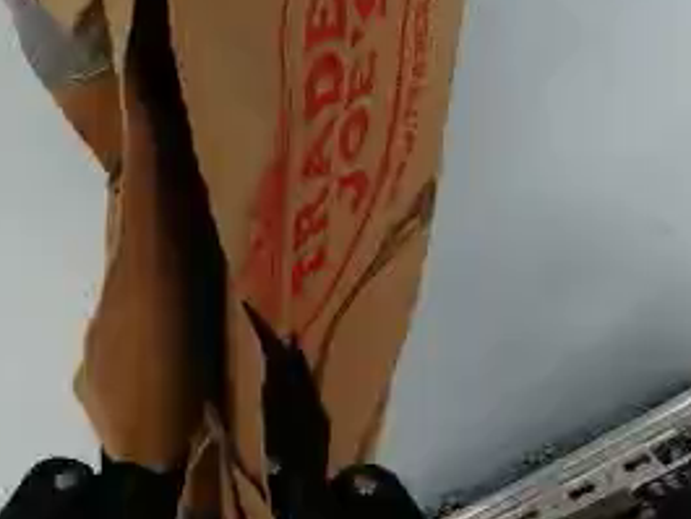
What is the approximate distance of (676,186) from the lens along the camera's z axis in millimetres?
579

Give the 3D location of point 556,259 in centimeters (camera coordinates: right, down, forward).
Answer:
(17.6, -0.3, 58.8)

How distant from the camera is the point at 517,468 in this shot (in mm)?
663

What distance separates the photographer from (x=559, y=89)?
0.531 m

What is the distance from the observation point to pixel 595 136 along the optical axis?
55.0cm

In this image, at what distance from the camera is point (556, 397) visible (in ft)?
2.106

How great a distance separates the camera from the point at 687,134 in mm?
562

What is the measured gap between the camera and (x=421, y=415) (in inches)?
24.89

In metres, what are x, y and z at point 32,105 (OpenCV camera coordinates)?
(-0.253, -0.126, 0.461)

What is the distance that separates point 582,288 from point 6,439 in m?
0.559

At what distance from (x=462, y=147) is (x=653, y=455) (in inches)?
11.67

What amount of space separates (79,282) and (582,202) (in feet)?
1.436

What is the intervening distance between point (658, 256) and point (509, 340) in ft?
0.463

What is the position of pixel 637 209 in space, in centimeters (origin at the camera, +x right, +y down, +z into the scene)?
(23.8, -4.4, 58.2)

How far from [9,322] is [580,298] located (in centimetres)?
51.4

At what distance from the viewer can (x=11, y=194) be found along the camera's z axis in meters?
0.485

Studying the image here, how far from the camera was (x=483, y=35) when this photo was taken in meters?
0.503
